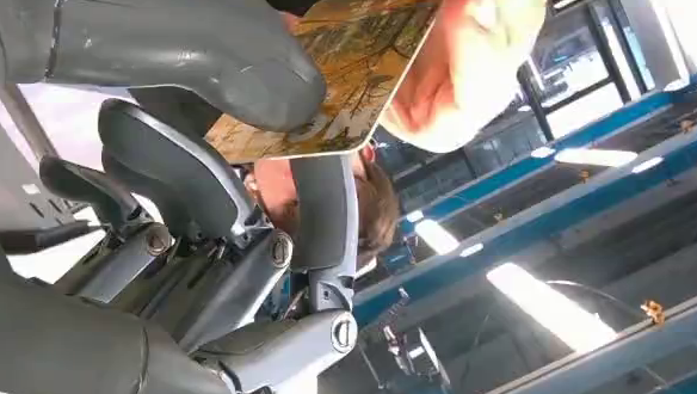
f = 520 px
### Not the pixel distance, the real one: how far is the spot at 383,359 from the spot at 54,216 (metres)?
1.563 metres

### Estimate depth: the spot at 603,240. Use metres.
4.184 metres

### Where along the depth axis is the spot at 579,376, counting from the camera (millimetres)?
2436 millimetres

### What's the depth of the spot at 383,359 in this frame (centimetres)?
234.8 centimetres

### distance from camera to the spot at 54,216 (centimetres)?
130.9 centimetres

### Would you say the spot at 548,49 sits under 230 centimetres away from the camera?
nope

